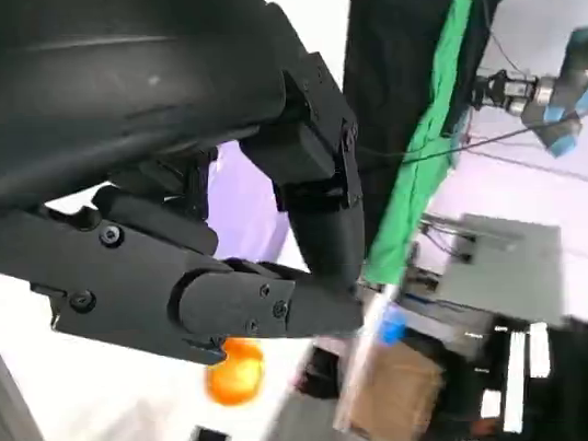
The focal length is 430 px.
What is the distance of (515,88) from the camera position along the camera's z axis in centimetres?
112.2

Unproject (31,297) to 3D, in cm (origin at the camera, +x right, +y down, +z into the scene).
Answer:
(-13.7, 4.0, 22.2)

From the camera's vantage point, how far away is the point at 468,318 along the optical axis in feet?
17.93

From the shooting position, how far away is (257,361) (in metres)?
0.46

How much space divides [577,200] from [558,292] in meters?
0.91

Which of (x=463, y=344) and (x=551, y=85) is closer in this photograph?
(x=551, y=85)

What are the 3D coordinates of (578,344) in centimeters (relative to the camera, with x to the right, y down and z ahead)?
(250.8, 109.5, 374.2)

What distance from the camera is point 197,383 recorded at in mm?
440

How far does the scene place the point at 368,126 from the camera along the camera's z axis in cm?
83.7

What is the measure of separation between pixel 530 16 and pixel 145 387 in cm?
207.7

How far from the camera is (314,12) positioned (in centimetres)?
46.9

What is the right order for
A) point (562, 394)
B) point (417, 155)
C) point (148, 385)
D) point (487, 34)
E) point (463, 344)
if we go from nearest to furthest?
1. point (148, 385)
2. point (417, 155)
3. point (487, 34)
4. point (562, 394)
5. point (463, 344)

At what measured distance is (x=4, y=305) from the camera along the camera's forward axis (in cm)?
20.9

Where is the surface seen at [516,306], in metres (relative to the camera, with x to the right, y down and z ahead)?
(0.645, 0.253, 1.242)

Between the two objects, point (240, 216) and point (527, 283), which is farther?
point (527, 283)

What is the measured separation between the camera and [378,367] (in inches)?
54.96

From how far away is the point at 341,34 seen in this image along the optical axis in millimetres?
566

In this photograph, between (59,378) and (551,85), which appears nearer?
(59,378)

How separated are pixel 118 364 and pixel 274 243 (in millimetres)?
206

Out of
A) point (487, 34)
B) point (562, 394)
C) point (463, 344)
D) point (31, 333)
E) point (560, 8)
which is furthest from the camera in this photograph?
point (463, 344)

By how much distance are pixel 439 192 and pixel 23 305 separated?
219.8cm

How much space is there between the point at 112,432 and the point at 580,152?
214.4cm

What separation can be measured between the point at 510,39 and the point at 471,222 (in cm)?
88.7
